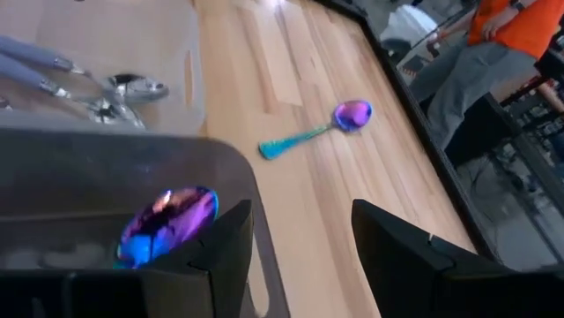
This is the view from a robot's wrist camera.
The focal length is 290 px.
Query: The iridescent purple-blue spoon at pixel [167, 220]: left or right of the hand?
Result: left
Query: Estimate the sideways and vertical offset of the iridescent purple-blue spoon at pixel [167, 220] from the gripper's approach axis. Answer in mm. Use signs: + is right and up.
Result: -78, -37
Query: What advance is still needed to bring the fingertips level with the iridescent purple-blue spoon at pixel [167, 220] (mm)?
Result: 51
